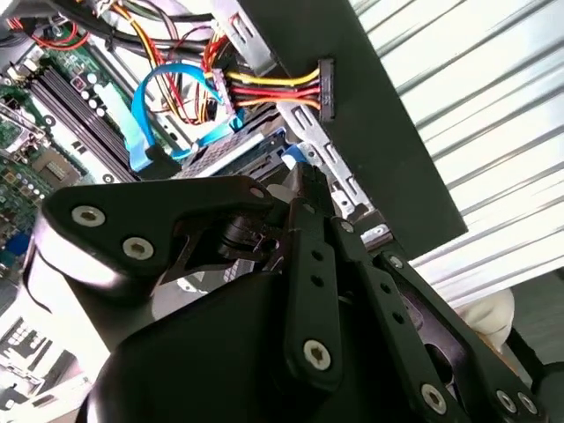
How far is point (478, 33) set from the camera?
29.3cm

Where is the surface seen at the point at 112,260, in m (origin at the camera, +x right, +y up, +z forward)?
(-0.032, -0.010, 0.066)

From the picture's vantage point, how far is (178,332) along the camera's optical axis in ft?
0.210

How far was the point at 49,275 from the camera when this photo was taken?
0.069 meters

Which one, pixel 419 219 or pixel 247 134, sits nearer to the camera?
pixel 419 219

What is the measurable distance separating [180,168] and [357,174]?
0.282ft

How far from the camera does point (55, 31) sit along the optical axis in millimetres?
283

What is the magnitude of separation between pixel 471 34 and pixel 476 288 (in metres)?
0.301

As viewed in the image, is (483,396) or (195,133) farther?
(195,133)

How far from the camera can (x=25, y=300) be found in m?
0.079

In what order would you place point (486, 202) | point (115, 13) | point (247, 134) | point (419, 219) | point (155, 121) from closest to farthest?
point (419, 219) < point (247, 134) < point (115, 13) < point (155, 121) < point (486, 202)

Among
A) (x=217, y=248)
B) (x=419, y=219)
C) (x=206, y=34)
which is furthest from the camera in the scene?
(x=206, y=34)

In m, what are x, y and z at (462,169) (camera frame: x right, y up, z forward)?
(0.188, 0.042, 0.360)

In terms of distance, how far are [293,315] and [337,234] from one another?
54 millimetres

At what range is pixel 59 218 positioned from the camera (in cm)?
6.8

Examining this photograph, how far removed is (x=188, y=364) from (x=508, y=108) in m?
0.372

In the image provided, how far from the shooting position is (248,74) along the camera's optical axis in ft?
0.506

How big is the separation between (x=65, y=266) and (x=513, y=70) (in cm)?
37.2

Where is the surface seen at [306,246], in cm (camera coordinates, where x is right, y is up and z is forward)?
(0.7, -1.0, 9.5)

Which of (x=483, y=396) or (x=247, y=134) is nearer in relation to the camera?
(x=483, y=396)

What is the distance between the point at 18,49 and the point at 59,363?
1.072 feet

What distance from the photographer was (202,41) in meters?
0.244

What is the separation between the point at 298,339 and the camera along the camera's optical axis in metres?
0.065
